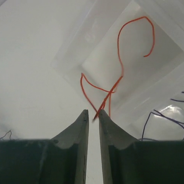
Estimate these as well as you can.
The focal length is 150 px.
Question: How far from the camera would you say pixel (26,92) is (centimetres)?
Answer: 40.5 cm

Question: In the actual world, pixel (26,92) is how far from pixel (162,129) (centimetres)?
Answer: 33.9 cm

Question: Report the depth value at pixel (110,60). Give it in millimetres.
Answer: 240 mm

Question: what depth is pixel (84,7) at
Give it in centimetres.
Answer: 23.3 cm

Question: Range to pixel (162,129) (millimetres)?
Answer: 234 mm

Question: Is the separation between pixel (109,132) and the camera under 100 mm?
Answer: yes

